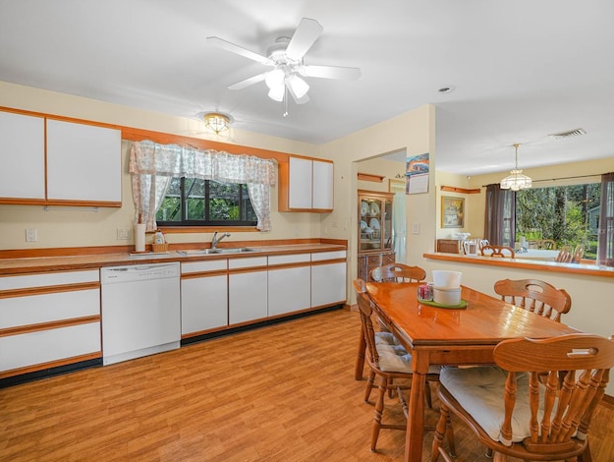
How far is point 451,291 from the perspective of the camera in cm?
165

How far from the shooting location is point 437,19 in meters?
1.69

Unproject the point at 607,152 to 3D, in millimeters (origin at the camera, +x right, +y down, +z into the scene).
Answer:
(5256, -1365, 4753)

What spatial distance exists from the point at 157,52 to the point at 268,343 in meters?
2.73

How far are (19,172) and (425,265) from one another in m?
3.84

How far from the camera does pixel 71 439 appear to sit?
5.21 feet

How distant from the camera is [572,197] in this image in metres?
5.71

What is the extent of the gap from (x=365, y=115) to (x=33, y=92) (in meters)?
3.29

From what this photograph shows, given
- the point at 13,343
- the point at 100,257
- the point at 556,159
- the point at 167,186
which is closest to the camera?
the point at 13,343

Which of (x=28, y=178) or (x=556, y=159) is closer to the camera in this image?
(x=28, y=178)

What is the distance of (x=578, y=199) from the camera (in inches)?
222

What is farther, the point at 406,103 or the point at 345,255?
the point at 345,255

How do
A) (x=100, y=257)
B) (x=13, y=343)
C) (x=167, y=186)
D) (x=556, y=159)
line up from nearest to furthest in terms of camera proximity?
1. (x=13, y=343)
2. (x=100, y=257)
3. (x=167, y=186)
4. (x=556, y=159)

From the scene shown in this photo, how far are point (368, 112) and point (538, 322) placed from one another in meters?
2.56

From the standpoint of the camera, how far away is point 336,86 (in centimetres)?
255

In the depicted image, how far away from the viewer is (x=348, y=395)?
2.01m

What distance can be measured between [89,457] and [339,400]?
4.84 feet

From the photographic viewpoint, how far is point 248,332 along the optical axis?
10.3 feet

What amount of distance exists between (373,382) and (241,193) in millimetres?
2812

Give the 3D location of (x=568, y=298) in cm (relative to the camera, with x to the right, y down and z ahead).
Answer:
(152, 39, 159)

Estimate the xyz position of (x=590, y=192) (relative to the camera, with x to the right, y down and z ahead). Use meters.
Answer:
(5.68, -0.78, 5.44)

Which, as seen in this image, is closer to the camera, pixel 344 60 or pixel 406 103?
pixel 344 60

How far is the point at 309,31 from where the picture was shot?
1.53m
